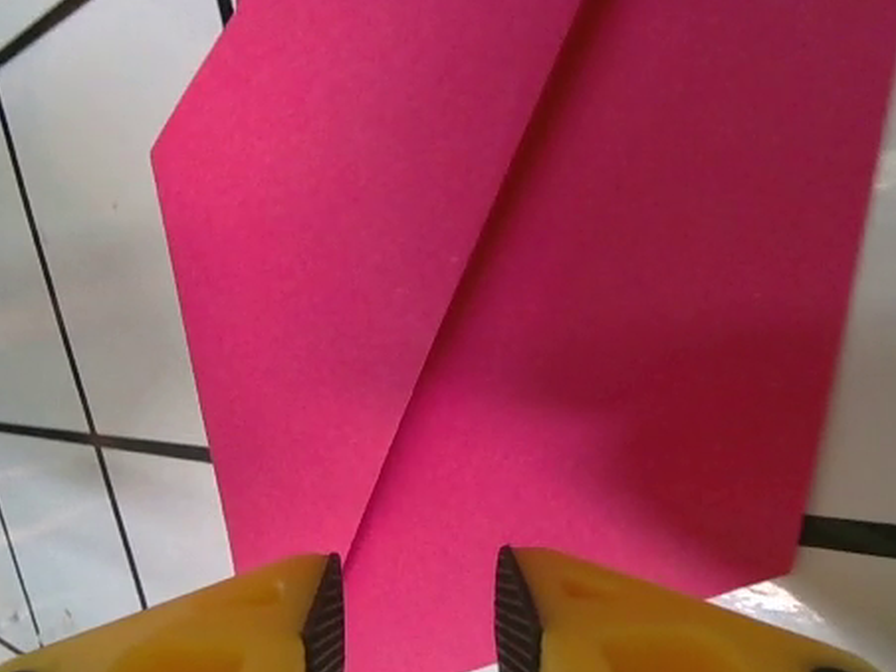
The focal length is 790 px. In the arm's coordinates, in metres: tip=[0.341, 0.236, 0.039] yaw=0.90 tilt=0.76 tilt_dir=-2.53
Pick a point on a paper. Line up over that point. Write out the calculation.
Paper: pixel (458, 357)
Going straight down, the gripper lands at: (543, 504)
Error right in the picture ~ -0.014 m
Error up in the picture ~ 0.019 m
Picture right, in the arm's axes = (cos(yaw), sin(yaw)) = (cos(0.90), sin(0.90)) = (0.622, 0.783)
Picture up, in the arm's axes = (-sin(yaw), cos(yaw)) = (-0.783, 0.622)
Move = error right * picture right + error up * picture up = -0.014 * (0.622, 0.783) + 0.019 * (-0.783, 0.622) = (-0.024, 0.001) m
Goal = tip + move = (0.341, 0.236) + (-0.024, 0.001) = (0.317, 0.237) m
Distance to move = sqrt((-0.024)**2 + 0.001**2) = 0.024 m
Lined up before moving (within 0.02 m)? 0.024 >= 0.02, so no
